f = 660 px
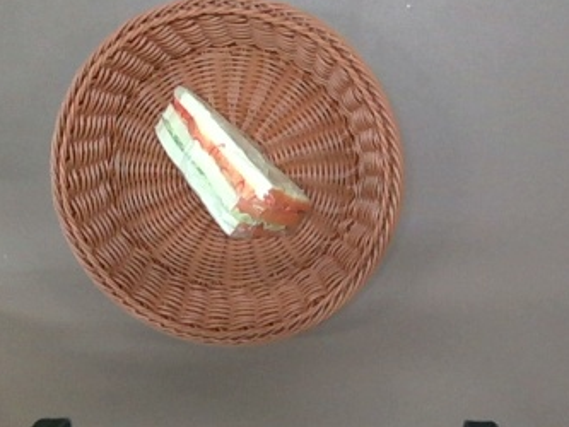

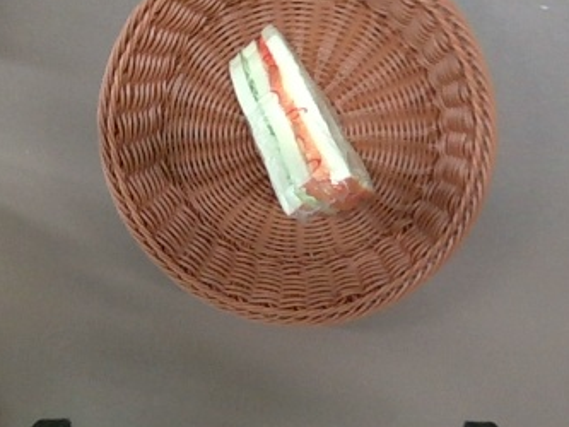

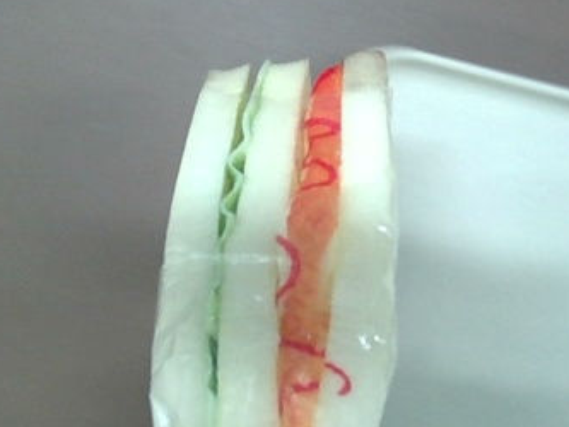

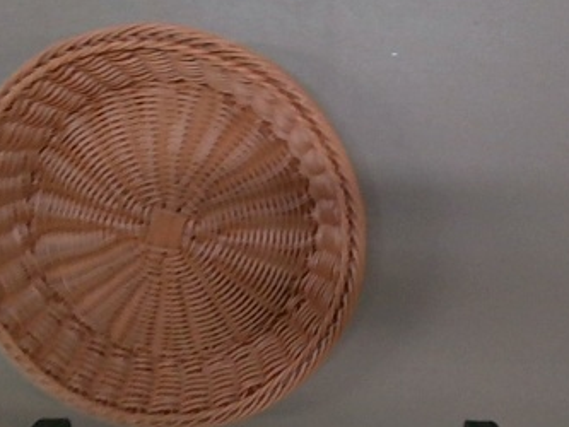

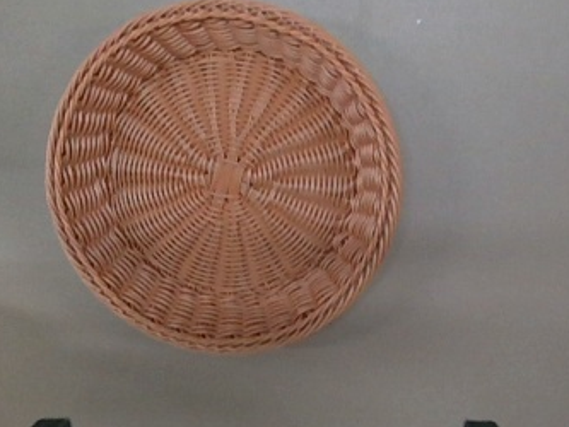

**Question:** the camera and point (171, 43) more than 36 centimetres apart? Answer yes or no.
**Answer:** yes

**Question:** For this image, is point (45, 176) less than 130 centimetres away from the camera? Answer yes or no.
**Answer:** yes

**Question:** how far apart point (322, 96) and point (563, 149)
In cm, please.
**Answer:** 22.1 centimetres

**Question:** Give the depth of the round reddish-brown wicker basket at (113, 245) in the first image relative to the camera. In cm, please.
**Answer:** 59.7 centimetres

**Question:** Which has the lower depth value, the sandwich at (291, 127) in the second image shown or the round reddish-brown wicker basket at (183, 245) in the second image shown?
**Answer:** the sandwich

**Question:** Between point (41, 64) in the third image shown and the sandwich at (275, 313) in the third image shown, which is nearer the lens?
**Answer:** the sandwich at (275, 313) in the third image shown

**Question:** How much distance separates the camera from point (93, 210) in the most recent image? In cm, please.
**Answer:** 58.7 centimetres

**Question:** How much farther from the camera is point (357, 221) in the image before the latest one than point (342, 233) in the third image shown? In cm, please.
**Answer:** 33.4 centimetres

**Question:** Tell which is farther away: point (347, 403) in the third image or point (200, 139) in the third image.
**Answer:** point (200, 139) in the third image

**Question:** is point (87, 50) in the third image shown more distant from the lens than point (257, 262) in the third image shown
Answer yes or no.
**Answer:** yes

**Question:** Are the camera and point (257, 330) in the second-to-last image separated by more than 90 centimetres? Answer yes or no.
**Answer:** no

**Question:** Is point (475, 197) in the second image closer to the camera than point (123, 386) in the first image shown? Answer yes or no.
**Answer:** yes

